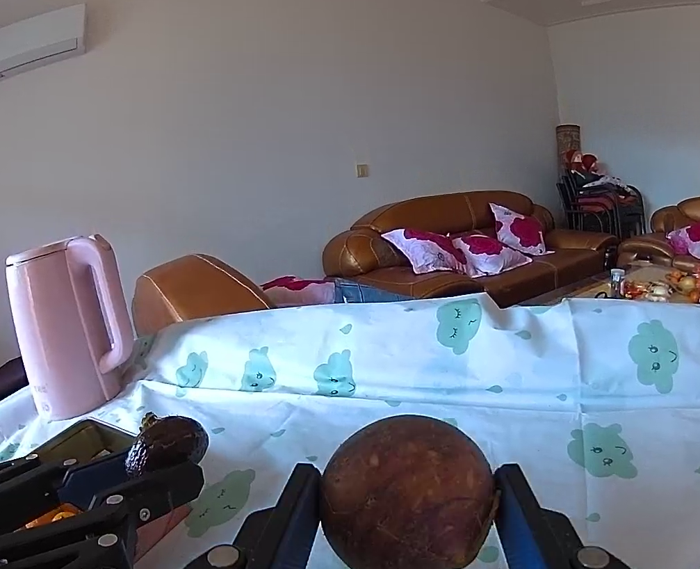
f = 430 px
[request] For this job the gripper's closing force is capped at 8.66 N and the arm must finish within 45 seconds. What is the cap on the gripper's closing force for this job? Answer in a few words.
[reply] 8.66 N
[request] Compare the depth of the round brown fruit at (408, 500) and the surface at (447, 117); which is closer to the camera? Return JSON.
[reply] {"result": "round brown fruit at (408, 500)"}
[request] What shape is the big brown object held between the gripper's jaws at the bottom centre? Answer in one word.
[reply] Round
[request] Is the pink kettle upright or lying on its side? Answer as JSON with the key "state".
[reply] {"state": "upright"}
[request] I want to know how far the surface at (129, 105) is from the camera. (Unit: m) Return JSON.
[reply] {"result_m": 2.05}
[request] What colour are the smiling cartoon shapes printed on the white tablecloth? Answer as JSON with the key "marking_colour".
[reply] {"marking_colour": "green"}
